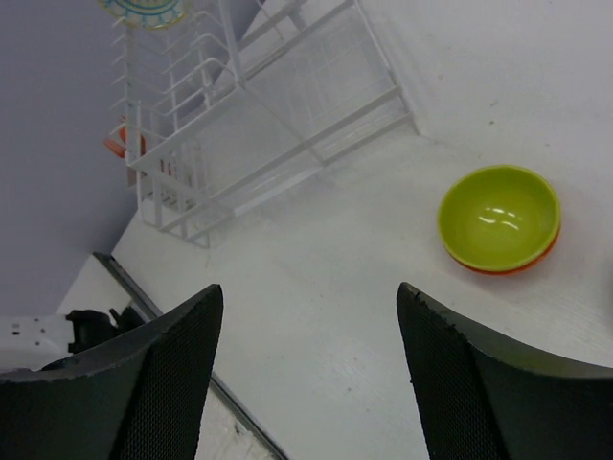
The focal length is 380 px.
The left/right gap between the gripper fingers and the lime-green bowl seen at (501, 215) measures 20.1 cm to the right.
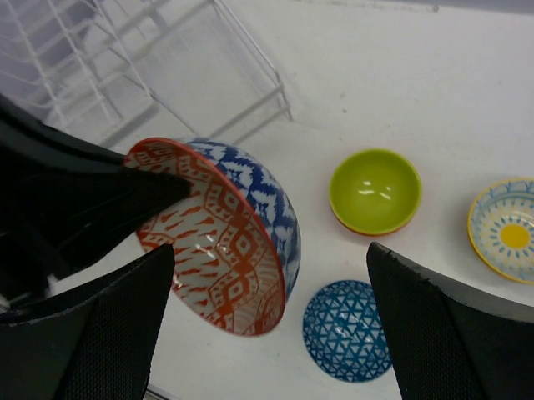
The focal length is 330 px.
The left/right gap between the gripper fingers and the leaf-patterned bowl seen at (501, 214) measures 28.8 cm to the right.
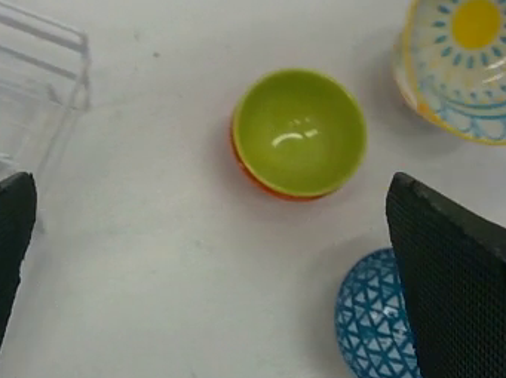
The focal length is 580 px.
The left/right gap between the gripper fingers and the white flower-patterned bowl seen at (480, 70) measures 15.6 cm to the right.
